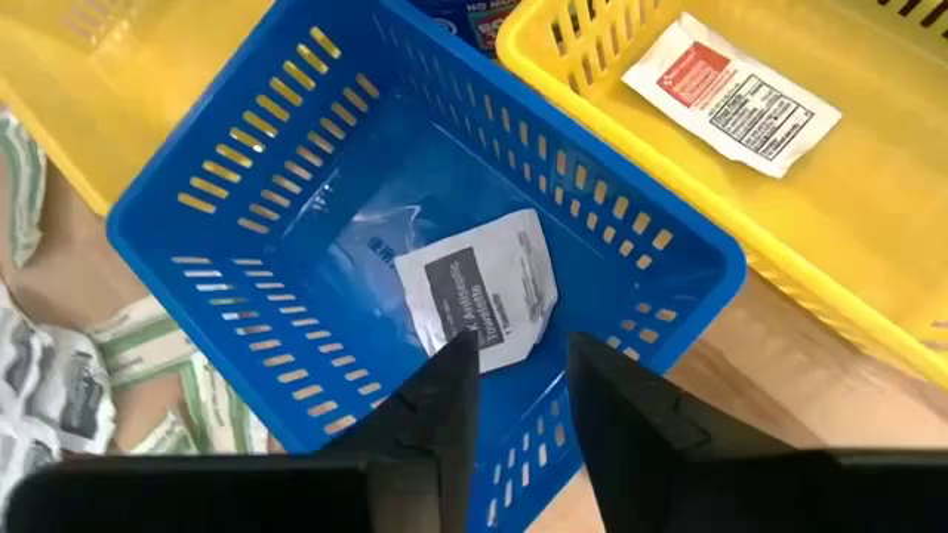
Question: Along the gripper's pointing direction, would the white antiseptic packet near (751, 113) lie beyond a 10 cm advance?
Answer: No.

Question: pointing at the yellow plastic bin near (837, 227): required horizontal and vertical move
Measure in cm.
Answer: Right: 10.2 cm, up: 1.4 cm.

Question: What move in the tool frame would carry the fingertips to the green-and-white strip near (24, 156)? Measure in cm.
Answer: Left: 24.3 cm, up: 2.3 cm, forward: 14.8 cm.

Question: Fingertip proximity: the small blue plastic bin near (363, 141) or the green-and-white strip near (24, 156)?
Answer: The small blue plastic bin.

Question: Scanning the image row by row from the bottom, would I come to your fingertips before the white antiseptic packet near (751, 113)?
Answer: Yes.

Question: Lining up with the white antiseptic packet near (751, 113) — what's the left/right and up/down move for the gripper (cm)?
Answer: Right: 8.0 cm, up: 4.8 cm.

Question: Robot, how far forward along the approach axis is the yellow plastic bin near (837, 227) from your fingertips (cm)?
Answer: 5.0 cm.

